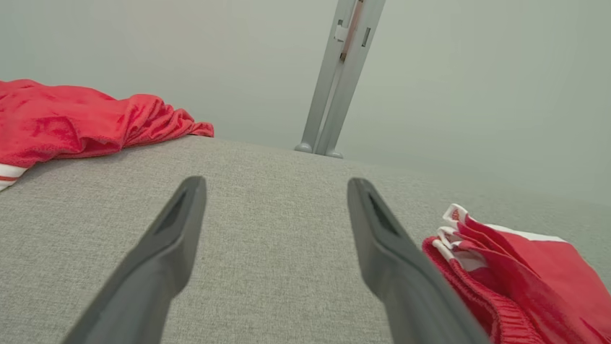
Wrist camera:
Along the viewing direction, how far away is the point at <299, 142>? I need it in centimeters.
Its depth is about 79.7 centimeters.
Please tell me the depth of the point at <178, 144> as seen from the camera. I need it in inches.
Its depth is about 15.8 inches.
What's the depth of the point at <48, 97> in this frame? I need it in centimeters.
Depth: 37.8 centimeters.
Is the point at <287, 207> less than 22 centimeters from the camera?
No.
